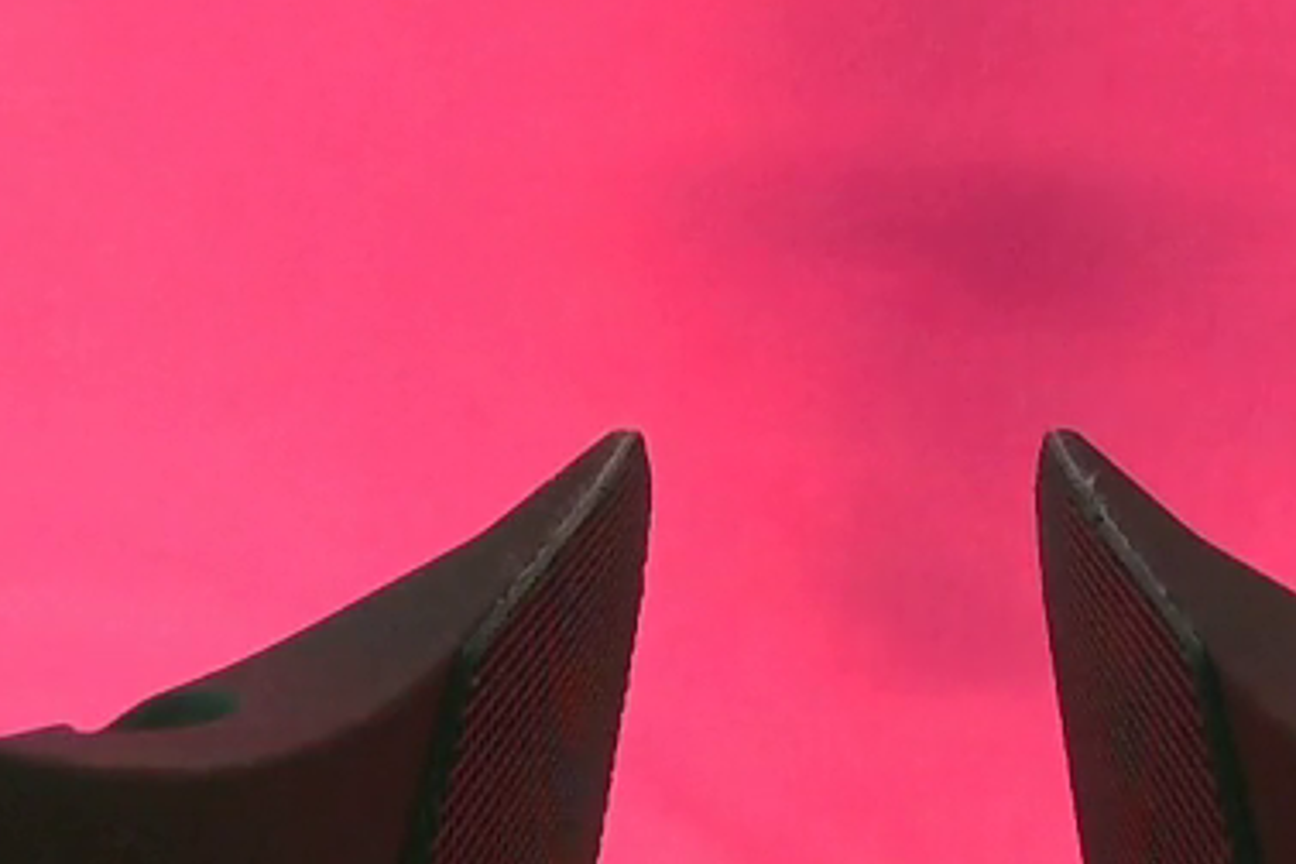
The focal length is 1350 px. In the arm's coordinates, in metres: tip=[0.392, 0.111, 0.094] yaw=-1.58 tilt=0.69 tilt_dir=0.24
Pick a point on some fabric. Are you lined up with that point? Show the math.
Fabric: at (365, 53)
Where the gripper would land if it went straight down: (943, 305)
Gap right in the image ≈ -0.103 m
Gap up in the image ≈ 0.042 m
Image right, in the arm's axes = (cos(yaw), sin(yaw)) = (cos(-1.58), sin(-1.58)) = (-0.009, -1.000)
Image up, in the arm's axes = (-sin(yaw), cos(yaw)) = (1.000, -0.009)
Move = gap right × image right + gap up × image up = -0.103 × (-0.009, -1.000) + 0.042 × (1.000, -0.009) = (0.043, 0.103) m
Target = tip + move = (0.392, 0.111) + (0.043, 0.103) = (0.435, 0.214) m
Distance to move = √(0.043² + 0.103²) = 0.112 m
Lined up (within 0.02 m)? 0.112 ≥ 0.02, so no
